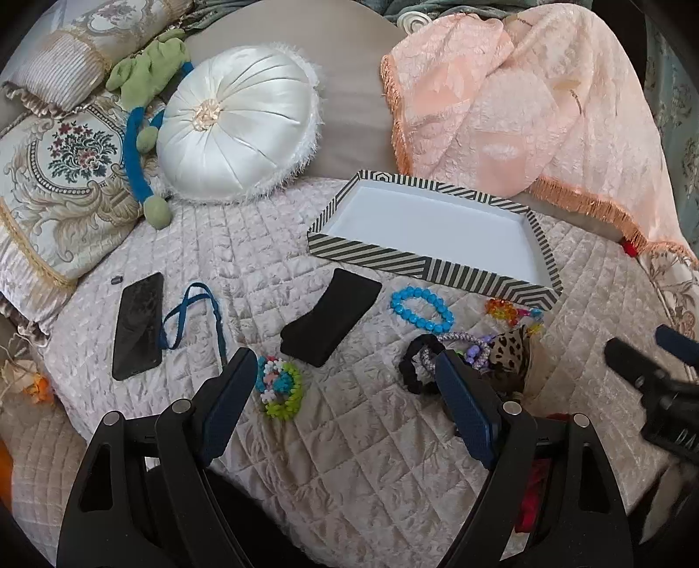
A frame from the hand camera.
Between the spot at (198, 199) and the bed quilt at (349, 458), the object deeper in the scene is the spot at (198, 199).
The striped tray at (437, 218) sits 0.411 meters from the camera.
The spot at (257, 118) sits 0.395 meters from the camera.
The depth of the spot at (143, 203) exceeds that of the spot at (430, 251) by 0.075 meters.
